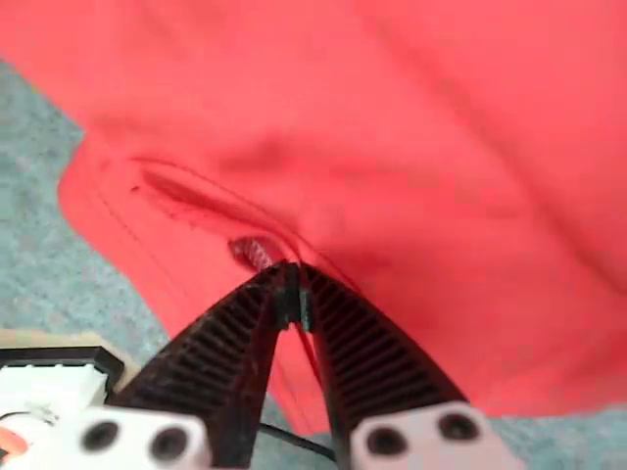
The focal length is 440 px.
The image puts point (538, 452) at a depth of 0.189 meters.
Measured from the camera, point (427, 79) is 0.111 meters away.
Looking through the camera, point (69, 41) is about 0.114 meters away.
In this photo, of point (563, 425) and point (534, 319), the more distant one is point (563, 425).
In camera coordinates, point (481, 358) has a depth of 0.154 meters.
Seen from the camera, point (342, 108) lies at a depth of 0.116 meters.
